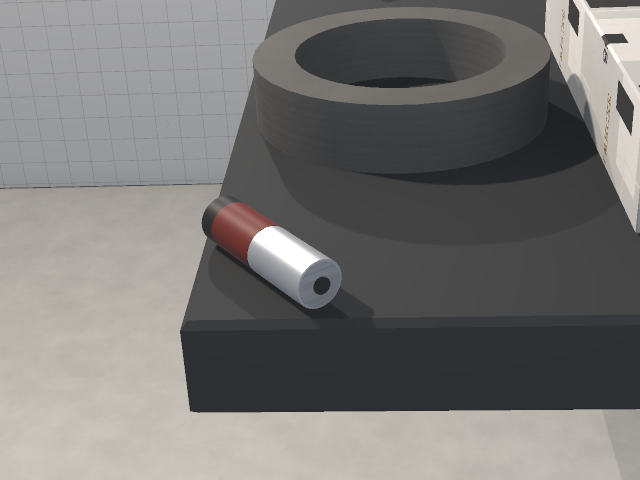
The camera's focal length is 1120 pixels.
What's the distance from my viewpoint to the battery at 272,252? Answer in m. Roughly is fine. -> From where the picture was taken, the battery at 272,252 is about 0.3m away.
Estimate the distance from the camera to point 562,56. Answer in m. Roughly is fine. -> From where the picture was taken, point 562,56 is about 0.4m away.
Using depth, how far is point 562,56 from the battery at 272,252? Answer in m. Roughly is fine. -> The battery at 272,252 lies at a distance from point 562,56 of about 0.2m.
Can you see whether point 225,21 or point 546,60 is farther from the camera? -> Of point 225,21 and point 546,60, the one sitting further away is point 225,21.
